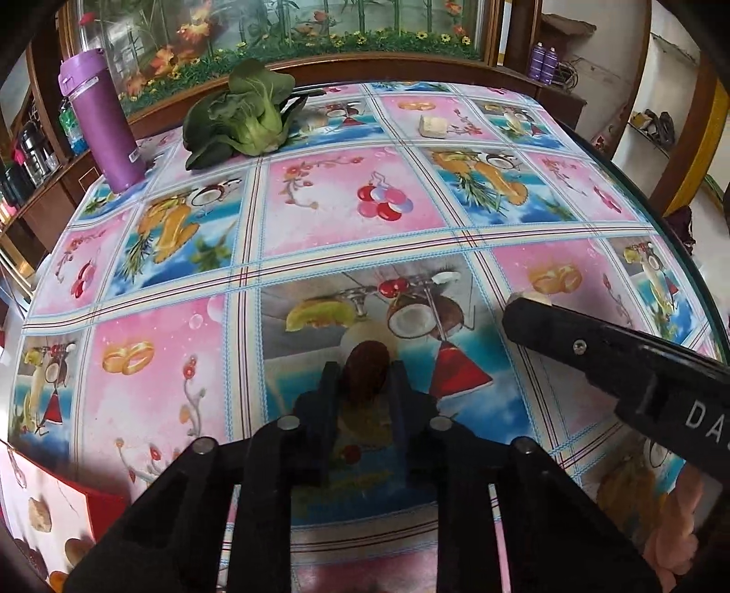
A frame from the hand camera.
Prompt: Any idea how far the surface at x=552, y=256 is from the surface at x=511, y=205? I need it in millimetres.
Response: My estimate is 58 millimeters.

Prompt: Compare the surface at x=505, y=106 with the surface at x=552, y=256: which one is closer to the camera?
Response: That's the surface at x=552, y=256.

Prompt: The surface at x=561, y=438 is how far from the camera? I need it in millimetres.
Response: Looks like 105 millimeters.

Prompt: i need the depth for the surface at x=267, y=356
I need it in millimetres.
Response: It's about 134 millimeters away.

